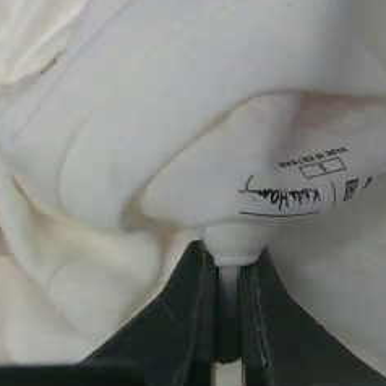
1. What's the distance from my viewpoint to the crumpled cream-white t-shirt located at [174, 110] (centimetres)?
Roughly 13.7 centimetres.
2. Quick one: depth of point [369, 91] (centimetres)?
Its depth is about 14.5 centimetres.
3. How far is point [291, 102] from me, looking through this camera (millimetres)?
Roughly 135 millimetres from the viewpoint.
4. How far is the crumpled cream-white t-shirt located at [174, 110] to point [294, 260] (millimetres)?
Estimated: 42 millimetres.
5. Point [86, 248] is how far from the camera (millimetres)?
I'd estimate 164 millimetres.
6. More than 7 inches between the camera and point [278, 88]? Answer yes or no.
no
